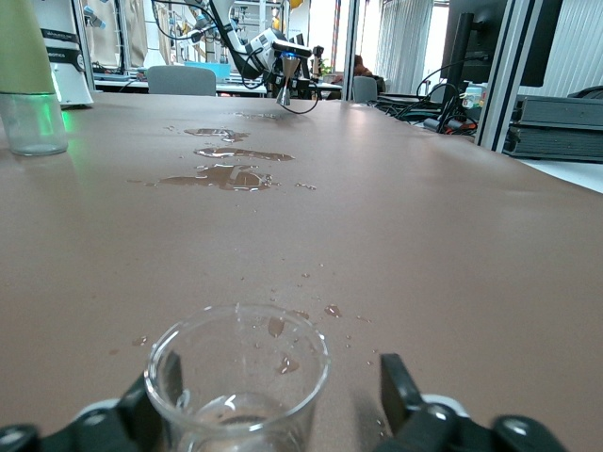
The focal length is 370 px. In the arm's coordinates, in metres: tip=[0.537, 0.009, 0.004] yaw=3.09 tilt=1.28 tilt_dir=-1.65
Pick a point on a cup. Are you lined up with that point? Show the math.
Cup: pixel (236, 374)
Where the gripper would land if it went straight down: (278, 375)
Error right in the picture ≈ -0.020 m
Error up in the picture ≈ -0.002 m
Picture right, in the arm's axes = (cos(yaw), sin(yaw)) = (cos(3.09), sin(3.09)) = (-0.999, 0.052)
Picture up, in the arm's axes = (-sin(yaw), cos(yaw)) = (-0.052, -0.999)
Move = error right * picture right + error up * picture up = -0.020 * (-0.999, 0.052) + (-0.002) * (-0.052, -0.999) = (0.020, 0.001) m
Goal = tip + move = (0.537, 0.009) + (0.020, 0.001) = (0.557, 0.010) m
Length of the move = sqrt(0.020^2 + 0.001^2) = 0.02002 m
Lined up (within 0.02 m)? 0.02002 >= 0.02, so no
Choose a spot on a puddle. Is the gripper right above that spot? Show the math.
Puddle: pixel (239, 178)
Where the gripper would land if it went straight down: (278, 375)
Error right in the picture ≈ -0.067 m
Error up in the picture ≈ 0.334 m
Picture right, in the arm's axes = (cos(yaw), sin(yaw)) = (cos(3.09), sin(3.09)) = (-0.999, 0.052)
Picture up, in the arm's axes = (-sin(yaw), cos(yaw)) = (-0.052, -0.999)
Move = error right * picture right + error up * picture up = -0.067 * (-0.999, 0.052) + 0.334 * (-0.052, -0.999) = (0.050, -0.337) m
Goal = tip + move = (0.537, 0.009) + (0.050, -0.337) = (0.587, -0.328) m
Length of the move = sqrt(0.050^2 + (-0.337)^2) = 0.341 m
Lined up (within 0.02 m)? 0.341 >= 0.02, so no
